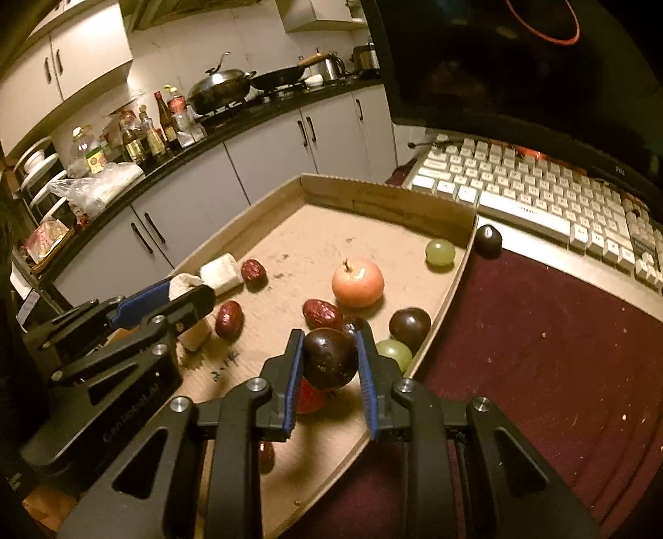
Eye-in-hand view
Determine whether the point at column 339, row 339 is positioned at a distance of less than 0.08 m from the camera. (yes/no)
No.
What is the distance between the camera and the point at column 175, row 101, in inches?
26 in.
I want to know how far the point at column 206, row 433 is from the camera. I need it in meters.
0.06 m.
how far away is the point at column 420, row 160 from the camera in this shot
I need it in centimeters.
29 cm.
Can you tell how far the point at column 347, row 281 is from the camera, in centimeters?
16 cm.
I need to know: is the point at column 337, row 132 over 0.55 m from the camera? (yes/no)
Yes.
